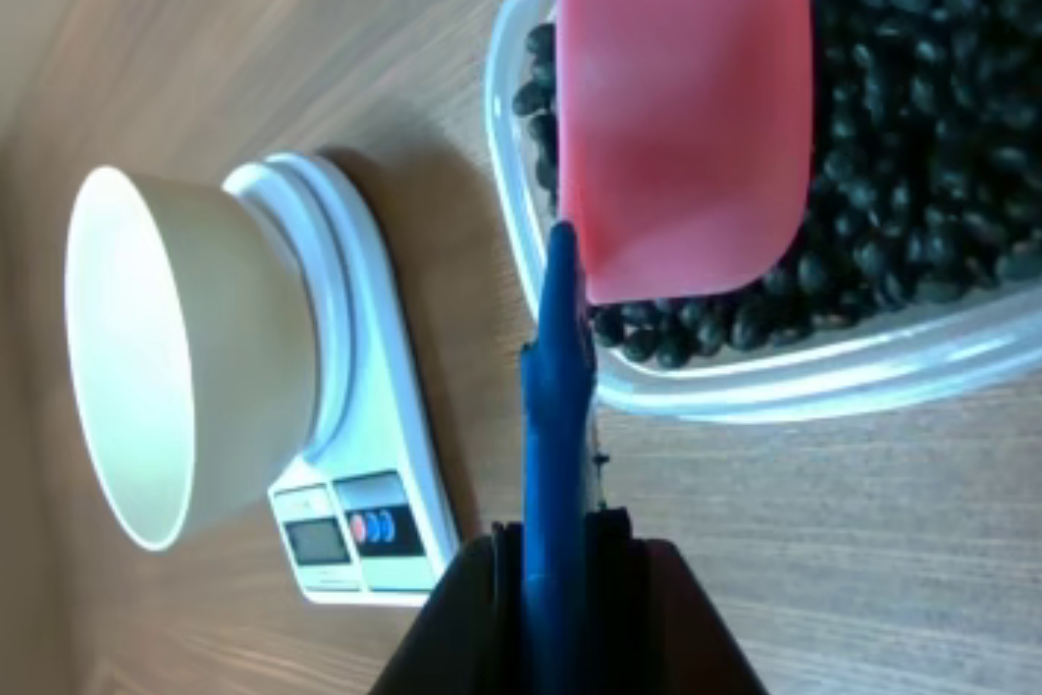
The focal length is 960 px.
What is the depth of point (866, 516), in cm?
26.2
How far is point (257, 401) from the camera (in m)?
0.38
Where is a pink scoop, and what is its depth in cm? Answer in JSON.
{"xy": [687, 45], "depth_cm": 12.8}
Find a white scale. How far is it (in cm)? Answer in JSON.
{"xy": [360, 505], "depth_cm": 43.7}
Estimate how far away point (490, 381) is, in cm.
38.9
